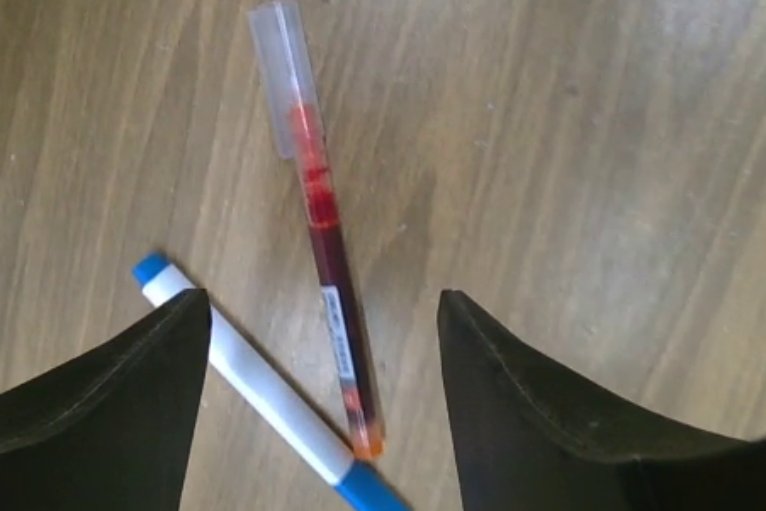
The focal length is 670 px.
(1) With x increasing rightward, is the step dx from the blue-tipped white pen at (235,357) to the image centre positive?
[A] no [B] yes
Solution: B
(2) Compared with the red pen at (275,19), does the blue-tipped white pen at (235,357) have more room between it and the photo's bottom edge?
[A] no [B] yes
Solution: A
